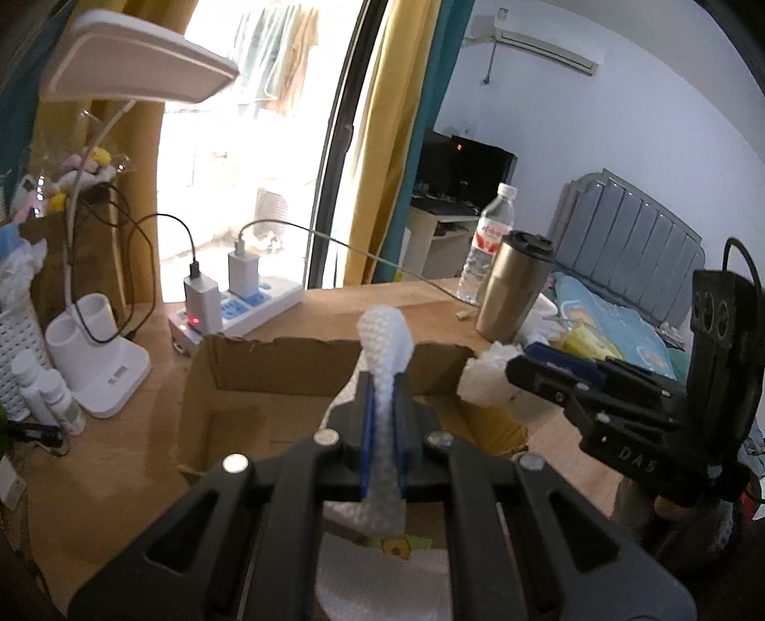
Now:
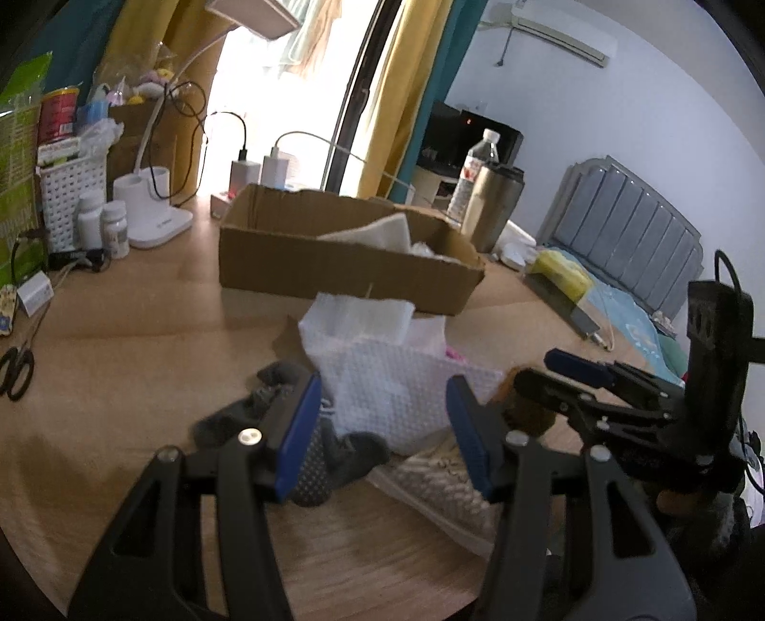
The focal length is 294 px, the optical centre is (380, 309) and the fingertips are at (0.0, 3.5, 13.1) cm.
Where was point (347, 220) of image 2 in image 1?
[341, 369]
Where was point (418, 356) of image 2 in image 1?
out of view
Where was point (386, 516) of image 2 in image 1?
out of view
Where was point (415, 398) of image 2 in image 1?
out of view
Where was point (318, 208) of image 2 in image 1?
[301, 357]
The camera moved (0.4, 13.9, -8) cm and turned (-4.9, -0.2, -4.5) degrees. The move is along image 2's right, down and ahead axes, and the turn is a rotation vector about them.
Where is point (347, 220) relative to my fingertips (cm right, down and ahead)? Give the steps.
Match in image 1: (341, 369)
Lens distortion: small
With the camera's turn undone = (341, 369) rotated by (4.9, 0.2, 4.5) degrees = (339, 340)
Disparity in y = 340 − 220 = 120 px
Pixels from centre = 340 − 309 = 31 px
Depth = (focal length × move down − pixels from centre × move ahead) ÷ disparity = (294 × 13.9 − 31 × (-8)) ÷ 120 = (4086.6 − (-248)) ÷ 120 = 4334.6 ÷ 120 = 36.1 cm
Right of the camera ≈ -4.2 cm
Down from the camera ≈ -11.3 cm
From the fingertips = (right, down, depth) − fingertips = (-4.2, -11.3, 36.1) − (0.0, 3.5, 13.1) = (-4.2, -14.8, 23.0) cm
Would the fingertips close on that exact spot? no
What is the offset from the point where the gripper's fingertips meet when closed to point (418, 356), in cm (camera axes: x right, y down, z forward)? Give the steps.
Match in image 1: out of view, so can't triangulate
Estimated depth ≈ 18.0 cm
Right of the camera = (x − centre x) × depth ÷ focal length = (418 − 380) × 18.0 ÷ 294 = 2.3 cm
Down from the camera = (y − centre y) × depth ÷ focal length = (356 − 309) × 18.0 ÷ 294 = 2.9 cm
From the fingertips = (right, down, depth) − fingertips = (2.3, 2.9, 18.0) − (0.0, 3.5, 13.1) = (2.3, -0.6, 4.9) cm
Would the fingertips close on that exact spot? no
